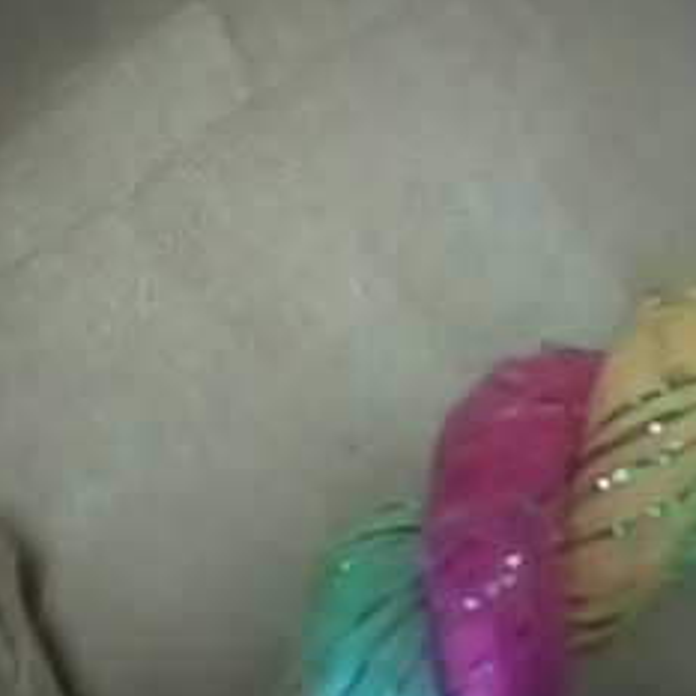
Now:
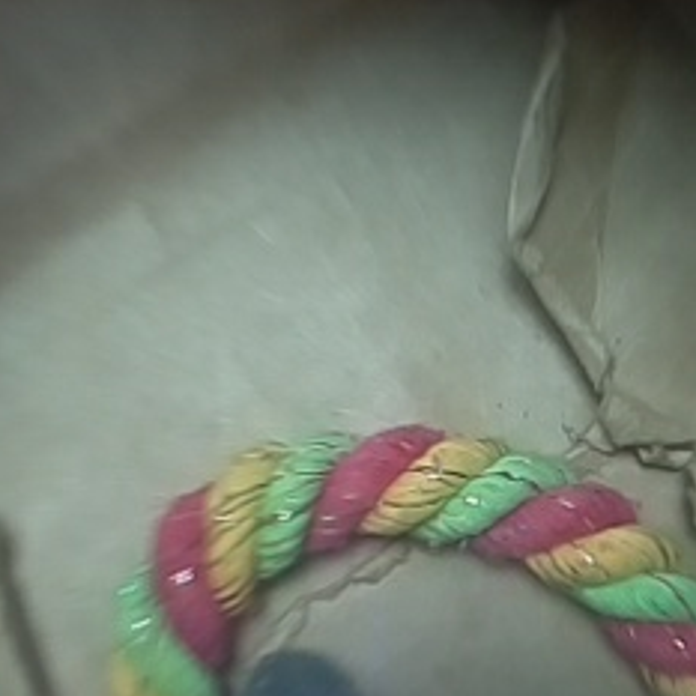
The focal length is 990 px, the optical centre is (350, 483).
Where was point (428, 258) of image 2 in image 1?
[651, 88]
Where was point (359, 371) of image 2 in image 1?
[560, 264]
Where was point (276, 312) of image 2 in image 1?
[429, 175]
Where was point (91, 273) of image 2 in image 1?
[135, 119]
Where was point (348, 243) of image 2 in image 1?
[531, 66]
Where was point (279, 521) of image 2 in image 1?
moved
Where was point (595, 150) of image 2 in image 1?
out of view
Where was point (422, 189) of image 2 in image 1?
out of view
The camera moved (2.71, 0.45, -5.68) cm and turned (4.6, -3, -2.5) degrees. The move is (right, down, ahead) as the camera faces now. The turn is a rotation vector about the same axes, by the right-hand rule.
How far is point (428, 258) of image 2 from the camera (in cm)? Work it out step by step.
Same point in image 1: (651, 88)
Lens distortion: too large to triangulate
Depth ~ 16.4 cm
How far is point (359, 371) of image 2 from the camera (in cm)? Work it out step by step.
Same point in image 1: (560, 264)
Lens distortion: small
Corrected for the turn = (560, 264) rotated by (-4.6, 3, 2.5) degrees = (619, 354)
Shift in x = 619 - 359 = 260 px
Pixels from centre = 619 - 350 = 269 px
Depth = (focal length * move right - pixels from centre * move ahead) / shift = (990 * 2.71 - 269 * (-5.68)) / 260 = (2682.9 - (-1527.92)) / 260 = 4210.82 / 260 = 16.2 cm
